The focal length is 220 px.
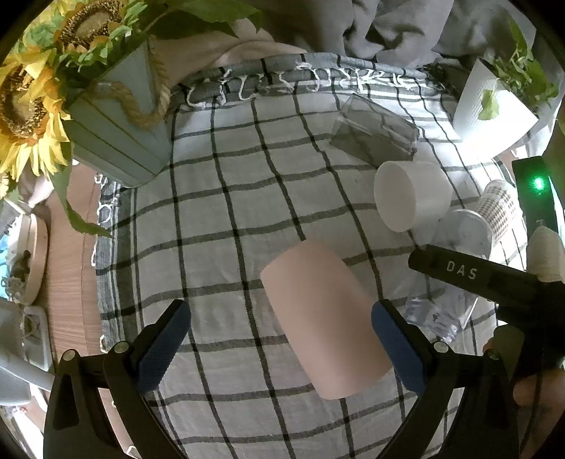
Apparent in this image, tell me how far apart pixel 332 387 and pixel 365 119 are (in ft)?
0.832

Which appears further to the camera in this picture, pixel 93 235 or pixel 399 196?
pixel 93 235

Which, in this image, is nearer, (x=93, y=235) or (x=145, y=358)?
(x=145, y=358)

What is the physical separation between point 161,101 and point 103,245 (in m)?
0.193

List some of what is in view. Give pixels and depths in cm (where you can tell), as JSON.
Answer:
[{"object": "white plant pot", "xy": [495, 110]}, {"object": "smoky glass", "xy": [376, 132]}, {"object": "sunflower planter", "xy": [115, 132], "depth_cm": 15.1}, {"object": "white cup", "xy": [409, 196], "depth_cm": 17.1}, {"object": "checked cloth", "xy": [226, 210], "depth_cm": 23.1}, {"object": "houndstooth paper cup", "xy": [498, 207]}]

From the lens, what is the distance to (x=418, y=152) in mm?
261

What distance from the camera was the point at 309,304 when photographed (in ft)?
0.443

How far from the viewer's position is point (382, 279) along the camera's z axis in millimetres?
201

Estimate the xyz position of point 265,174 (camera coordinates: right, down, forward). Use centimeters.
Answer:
(-1.9, -6.3, 24.6)

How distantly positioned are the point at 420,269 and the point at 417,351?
124 millimetres

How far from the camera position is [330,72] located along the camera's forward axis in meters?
0.286

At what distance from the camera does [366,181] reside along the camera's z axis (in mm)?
242

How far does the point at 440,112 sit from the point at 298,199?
14.31 inches

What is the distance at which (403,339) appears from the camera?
0.230ft

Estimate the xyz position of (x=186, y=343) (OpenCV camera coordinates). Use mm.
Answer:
(-93, 110, 179)

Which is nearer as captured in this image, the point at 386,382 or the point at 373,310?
the point at 373,310

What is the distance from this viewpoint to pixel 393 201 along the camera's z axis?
0.642ft

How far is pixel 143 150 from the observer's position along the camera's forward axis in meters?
0.206
